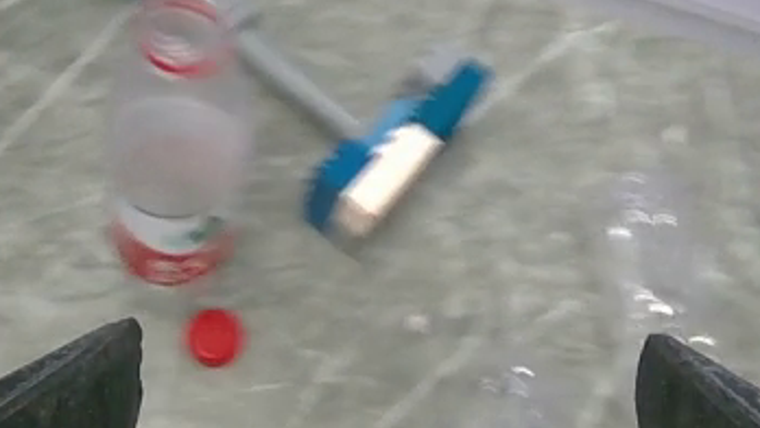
### How far forward along the gripper's axis does the red cap sit relative to the gripper's fingertips, in cm? Format: JSON
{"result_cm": 18.3}

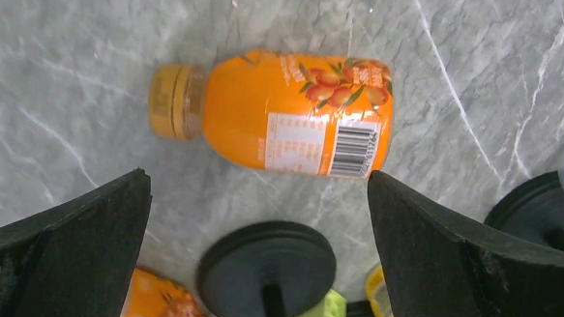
### How far forward along the gripper's axis does the orange cap at pixel <167, 92> sit relative to the gripper's fingertips, in cm? Format: JSON
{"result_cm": 5.3}

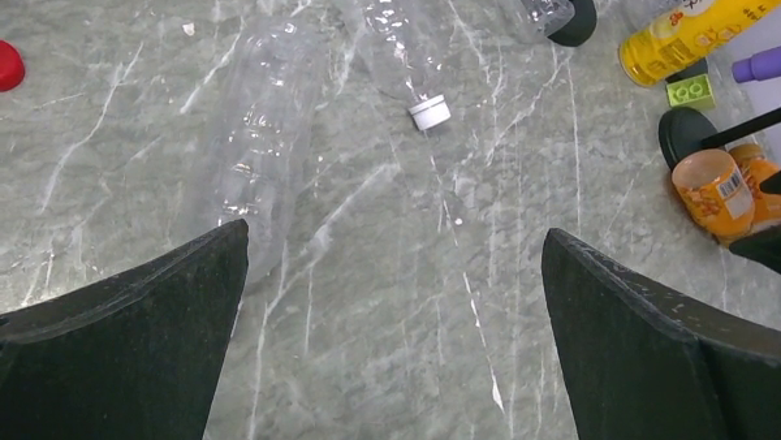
### How far forward along the gripper's axis does the cap at pixel <430, 113> sit relative to the gripper's fingertips, in cm? Format: JSON
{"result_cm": 22.9}

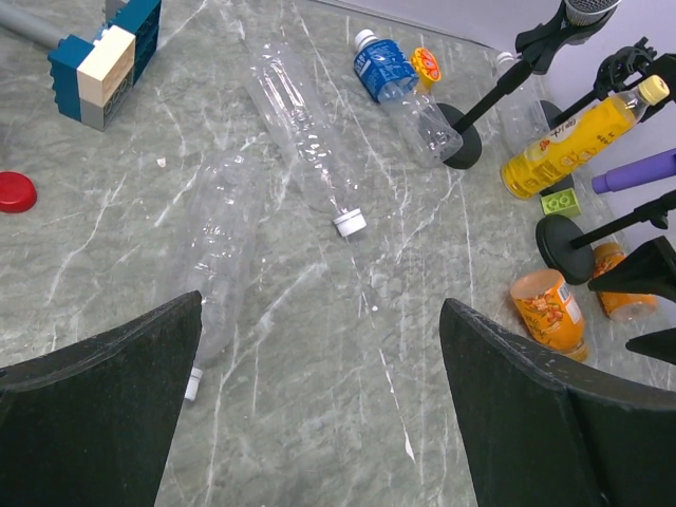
### How far forward along the gripper's axis does the cap at pixel <17, 189> sit relative to the gripper's fingertips, in cm? Format: JSON
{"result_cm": 15.7}

